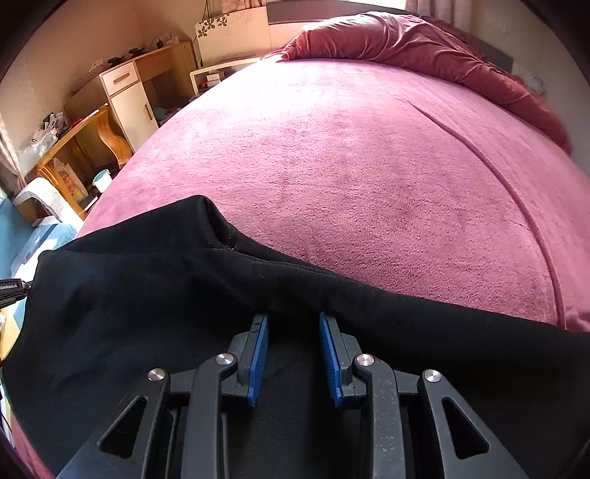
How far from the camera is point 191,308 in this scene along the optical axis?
114 millimetres

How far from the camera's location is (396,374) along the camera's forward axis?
6.9cm

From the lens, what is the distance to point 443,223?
0.436 feet

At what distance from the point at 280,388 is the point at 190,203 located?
113mm

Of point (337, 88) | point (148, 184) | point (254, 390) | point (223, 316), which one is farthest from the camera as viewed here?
point (337, 88)

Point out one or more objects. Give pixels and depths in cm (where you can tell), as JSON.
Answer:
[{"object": "pink bed", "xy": [350, 166], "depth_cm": 17.3}, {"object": "black pants", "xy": [155, 295], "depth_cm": 11.5}, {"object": "rumpled dark-red quilt", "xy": [424, 48]}]

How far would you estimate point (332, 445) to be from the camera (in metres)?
0.08

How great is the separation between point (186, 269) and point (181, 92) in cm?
208.6

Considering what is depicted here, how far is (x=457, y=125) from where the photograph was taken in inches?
9.18

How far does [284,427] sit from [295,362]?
1.34 inches

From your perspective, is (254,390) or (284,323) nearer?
(254,390)

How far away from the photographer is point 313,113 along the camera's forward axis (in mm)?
243

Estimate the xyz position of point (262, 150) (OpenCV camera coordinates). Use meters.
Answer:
(-0.030, -0.104, 0.201)

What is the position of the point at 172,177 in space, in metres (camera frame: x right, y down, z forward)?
(-0.125, -0.083, 0.200)

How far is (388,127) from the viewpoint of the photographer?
214 millimetres

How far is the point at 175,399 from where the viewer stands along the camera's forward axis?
5.8 centimetres

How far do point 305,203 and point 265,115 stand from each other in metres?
0.19

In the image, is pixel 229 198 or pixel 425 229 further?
pixel 229 198
